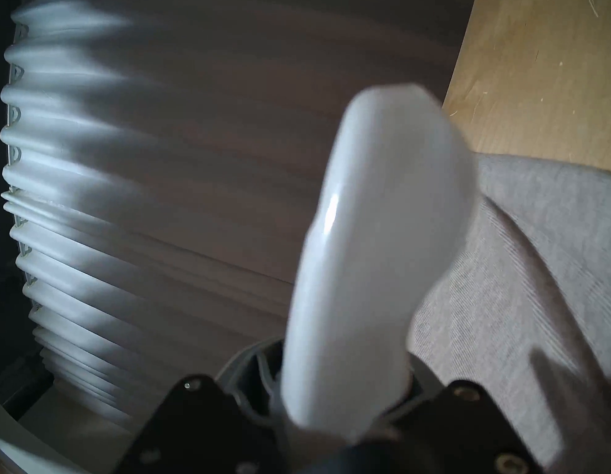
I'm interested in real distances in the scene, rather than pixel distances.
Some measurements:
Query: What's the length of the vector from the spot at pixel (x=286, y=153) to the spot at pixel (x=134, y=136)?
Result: 67.4 cm
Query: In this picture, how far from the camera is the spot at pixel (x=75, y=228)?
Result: It's roughly 147.8 cm from the lens.
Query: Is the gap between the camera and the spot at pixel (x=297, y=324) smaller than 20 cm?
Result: yes
